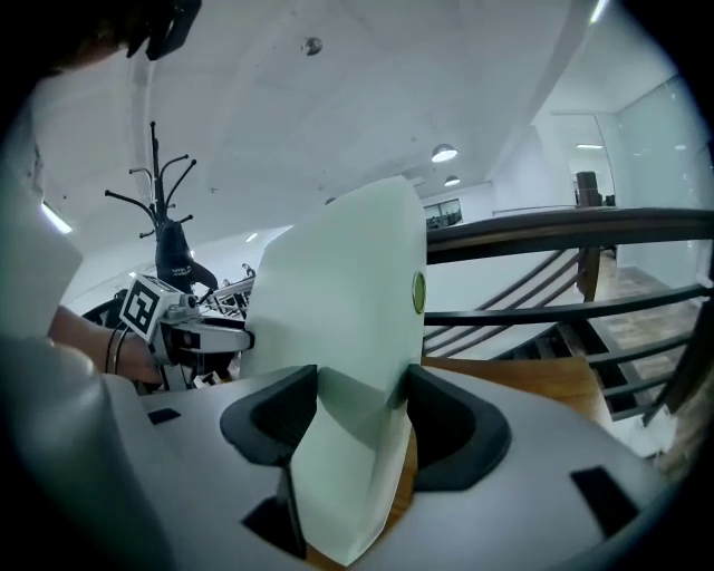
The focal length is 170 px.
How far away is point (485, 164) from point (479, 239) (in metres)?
6.182

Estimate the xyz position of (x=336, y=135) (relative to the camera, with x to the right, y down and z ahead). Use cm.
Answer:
(-46.9, -327.0, 294.3)

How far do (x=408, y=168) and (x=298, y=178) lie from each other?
3.714m

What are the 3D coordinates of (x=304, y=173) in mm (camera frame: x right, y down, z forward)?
(-1514, -3131, 4099)

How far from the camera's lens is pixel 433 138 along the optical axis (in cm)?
340.7

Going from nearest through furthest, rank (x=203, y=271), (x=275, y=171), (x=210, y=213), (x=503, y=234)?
1. (x=503, y=234)
2. (x=203, y=271)
3. (x=210, y=213)
4. (x=275, y=171)

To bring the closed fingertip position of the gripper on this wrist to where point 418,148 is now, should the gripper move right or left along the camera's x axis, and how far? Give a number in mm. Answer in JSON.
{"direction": "right", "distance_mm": 1757}

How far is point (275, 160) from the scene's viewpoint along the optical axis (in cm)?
314.5

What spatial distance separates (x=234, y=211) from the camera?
3.326 metres

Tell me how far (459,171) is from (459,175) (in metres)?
0.174

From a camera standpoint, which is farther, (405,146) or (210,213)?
(405,146)

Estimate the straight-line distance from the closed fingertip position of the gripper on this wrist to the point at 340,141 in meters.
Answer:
4.573

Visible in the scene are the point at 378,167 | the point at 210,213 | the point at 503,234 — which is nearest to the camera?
the point at 503,234

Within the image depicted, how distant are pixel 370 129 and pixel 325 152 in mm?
1220

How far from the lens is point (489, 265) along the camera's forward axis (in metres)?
1.395

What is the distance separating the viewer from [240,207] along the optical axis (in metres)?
3.393

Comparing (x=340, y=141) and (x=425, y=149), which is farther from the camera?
(x=425, y=149)

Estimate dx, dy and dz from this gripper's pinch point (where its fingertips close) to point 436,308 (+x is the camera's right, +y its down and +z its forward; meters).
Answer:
(0.917, 0.225, 1.706)

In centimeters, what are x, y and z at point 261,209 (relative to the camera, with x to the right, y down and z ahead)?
(-252.4, -197.8, 383.1)

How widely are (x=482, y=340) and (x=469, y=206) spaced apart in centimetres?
596.9

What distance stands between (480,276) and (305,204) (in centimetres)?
498.8

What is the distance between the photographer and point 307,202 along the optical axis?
4.812 m

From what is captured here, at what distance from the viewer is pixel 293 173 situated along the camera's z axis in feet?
12.951

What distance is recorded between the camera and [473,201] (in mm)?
5249

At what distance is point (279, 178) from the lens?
3825mm

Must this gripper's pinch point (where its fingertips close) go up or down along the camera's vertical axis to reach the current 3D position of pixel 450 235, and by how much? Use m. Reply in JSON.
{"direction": "up", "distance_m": 0.155}

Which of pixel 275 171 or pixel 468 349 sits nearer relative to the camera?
pixel 468 349
